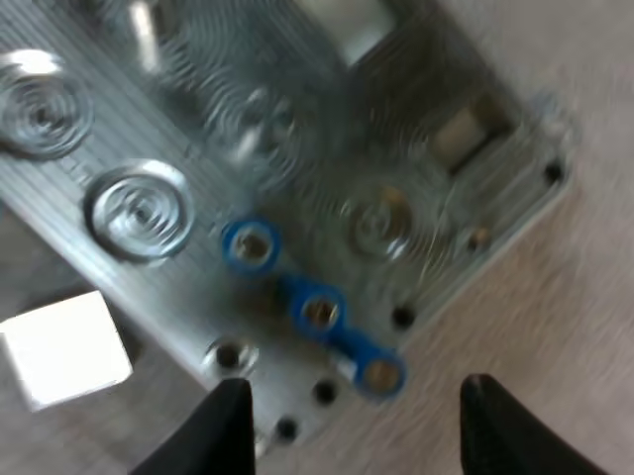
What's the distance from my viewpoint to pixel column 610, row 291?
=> 33 cm
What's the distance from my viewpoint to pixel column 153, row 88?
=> 22 cm
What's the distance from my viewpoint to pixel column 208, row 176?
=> 23 cm
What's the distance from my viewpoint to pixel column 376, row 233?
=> 25 cm
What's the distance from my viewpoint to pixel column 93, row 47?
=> 22 cm
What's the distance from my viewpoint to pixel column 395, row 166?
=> 24 cm
